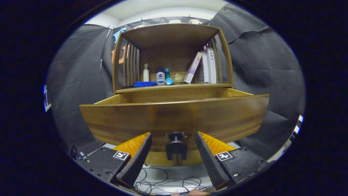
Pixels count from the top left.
Query: Tell me how far into the scene the countertop at (174, 86) sits, measured from the camera. Use centimeters.
Result: about 34.4 cm
Query: Depth-wise, which is further back, the surface at (157, 141) or the cabinet at (174, 54)?
Result: the cabinet at (174, 54)
Query: The surface at (178, 48) vs the surface at (164, 135), which is nearer the lens?
Result: the surface at (164, 135)
Query: Need depth of the surface at (229, 86) from the camera. Use centimeters.
Result: about 34.3 cm
